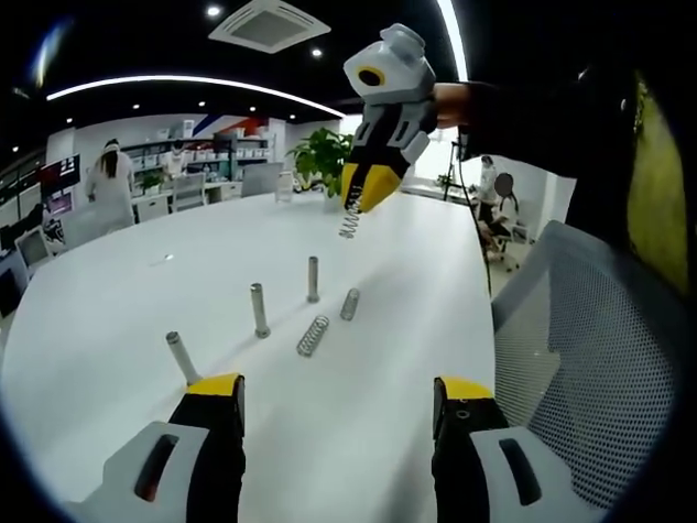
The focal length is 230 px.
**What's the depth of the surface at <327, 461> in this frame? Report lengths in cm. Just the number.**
11.0

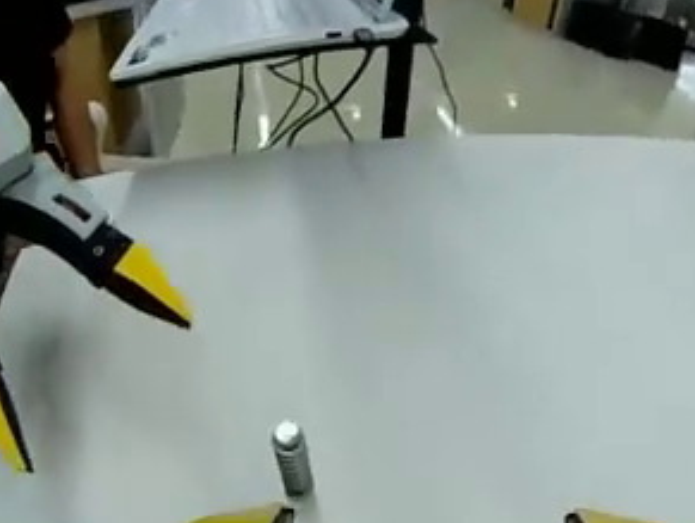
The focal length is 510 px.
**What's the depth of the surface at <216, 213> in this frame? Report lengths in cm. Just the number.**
45.2

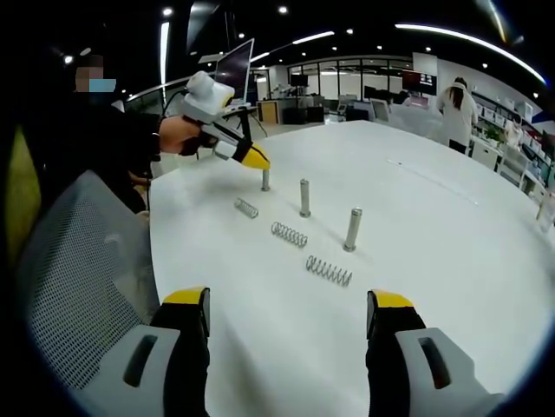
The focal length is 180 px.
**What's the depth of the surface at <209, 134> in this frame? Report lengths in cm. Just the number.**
24.6

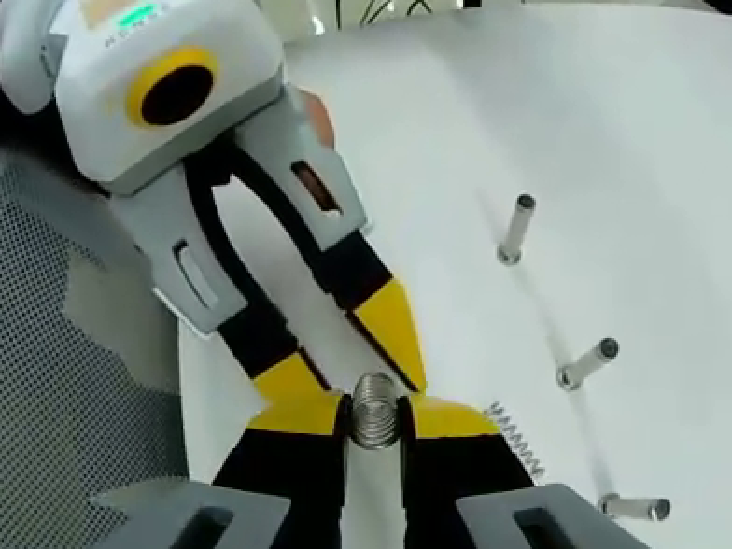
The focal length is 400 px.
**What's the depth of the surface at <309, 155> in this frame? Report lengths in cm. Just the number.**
14.0

